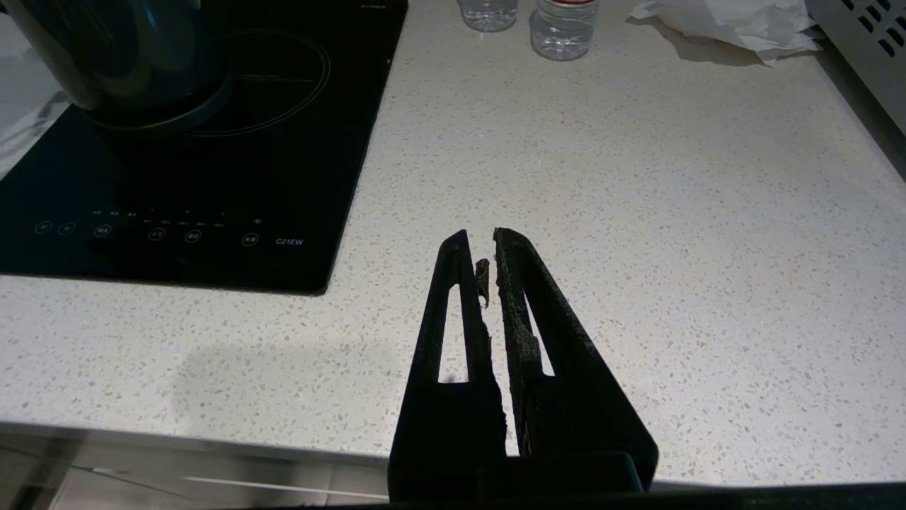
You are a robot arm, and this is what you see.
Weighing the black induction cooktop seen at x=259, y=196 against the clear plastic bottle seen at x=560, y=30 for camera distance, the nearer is the black induction cooktop.
